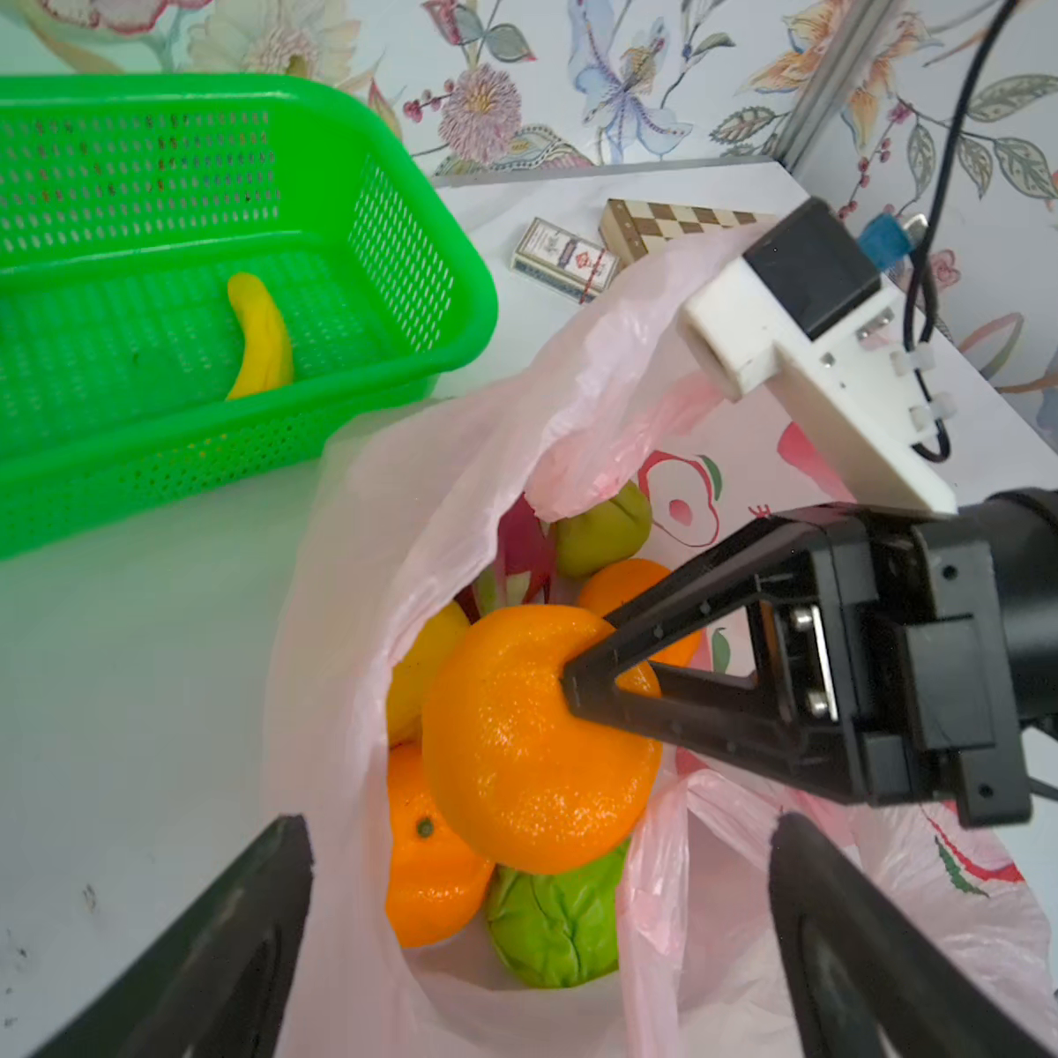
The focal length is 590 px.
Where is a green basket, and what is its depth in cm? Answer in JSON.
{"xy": [112, 192], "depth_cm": 39.1}
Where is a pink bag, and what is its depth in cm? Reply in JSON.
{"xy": [629, 435], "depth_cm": 19.9}
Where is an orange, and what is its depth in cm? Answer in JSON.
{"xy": [541, 780], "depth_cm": 17.5}
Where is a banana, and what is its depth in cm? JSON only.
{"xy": [264, 317], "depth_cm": 38.2}
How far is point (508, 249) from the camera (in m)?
0.541
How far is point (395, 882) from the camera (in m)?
0.242
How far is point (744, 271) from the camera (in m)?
0.162
